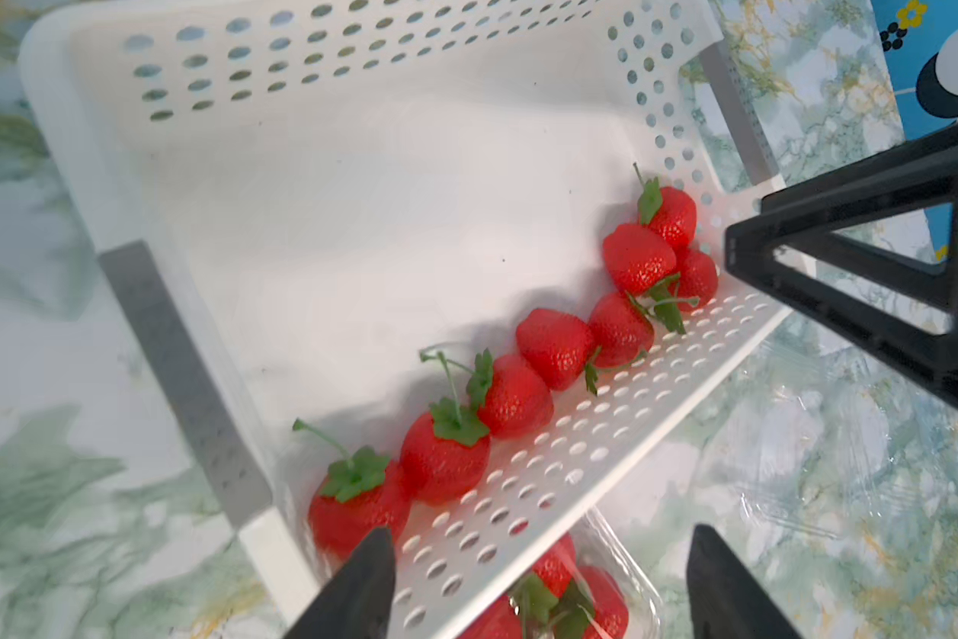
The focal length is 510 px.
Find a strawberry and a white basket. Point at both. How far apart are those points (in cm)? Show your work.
Strawberry: at (363, 499), depth ≈ 21.1 cm
White basket: at (378, 184), depth ≈ 26.5 cm
Offset in the image plane ≈ 13.0 cm
Depth offset = 26.5 − 21.1 = 5.4 cm
Total distance = √(offset in the image plane² + depth offset²) = √(13.0² + 5.4²) = 14.1 cm
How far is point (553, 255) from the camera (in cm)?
31.2
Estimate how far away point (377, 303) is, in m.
0.253
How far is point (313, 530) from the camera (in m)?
0.211
